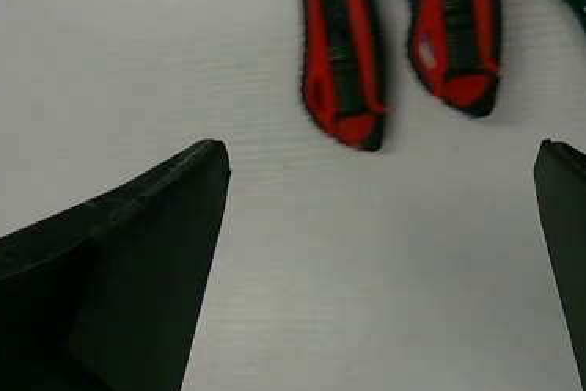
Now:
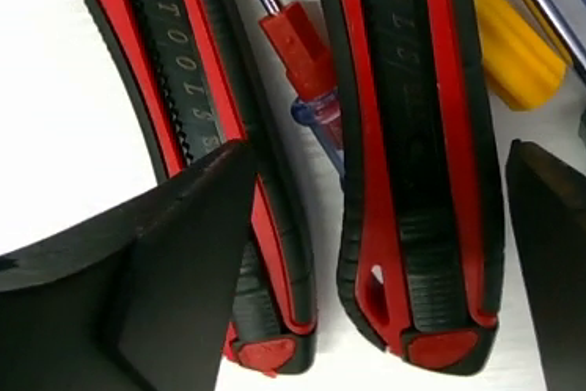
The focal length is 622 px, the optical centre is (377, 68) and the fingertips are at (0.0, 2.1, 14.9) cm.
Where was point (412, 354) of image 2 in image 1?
[449, 92]
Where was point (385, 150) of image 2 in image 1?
out of view
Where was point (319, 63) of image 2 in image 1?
out of view
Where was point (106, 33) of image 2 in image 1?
out of view
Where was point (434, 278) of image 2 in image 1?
[462, 35]
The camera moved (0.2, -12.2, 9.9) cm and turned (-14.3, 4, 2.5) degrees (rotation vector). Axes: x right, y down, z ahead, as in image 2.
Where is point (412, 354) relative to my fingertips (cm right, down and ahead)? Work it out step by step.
In image 1: (449, 92)
Lens distortion: small
Corrected for the turn = (449, 92) rotated by (14.3, -4, -2.5) degrees = (404, -67)
Parallax in y = -67 - 354 = -421 px
Pixels from centre = -67 - 68 = -135 px
Depth = (focal length * move down - pixels from centre * move ahead) / parallax = (622 * (-12.2) - (-135) * 9.9) / (-421) = (-7588.4 - (-1336.5)) / (-421) = -6251.9 / (-421) = 14.9 cm
Right of the camera = (x - centre x) * depth / focal length = (412 - 377) * 14.9 / 622 = 0.8 cm
Down from the camera = (y - centre y) * depth / focal length = (354 - 68) * 14.9 / 622 = 6.9 cm
Offset = (right, down, depth) - fingertips = (0.8, 6.9, 14.9) - (0.0, 2.1, 14.9) = (0.8, 4.8, 0.0) cm
Between the fingers? no
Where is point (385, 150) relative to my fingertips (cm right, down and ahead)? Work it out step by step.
In image 1: out of view, so can't triangulate
Depth by eye ~ 13.3 cm
Right of the camera = (x - centre x) * depth / focal length = (385 - 377) * 13.3 / 622 = 0.2 cm
Down from the camera = (y - centre y) * depth / focal length = (150 - 68) * 13.3 / 622 = 1.8 cm
Offset = (right, down, depth) - fingertips = (0.2, 1.8, 13.3) - (0.0, 2.1, 14.9) = (0.2, -0.3, -1.6) cm
Between the fingers? maybe
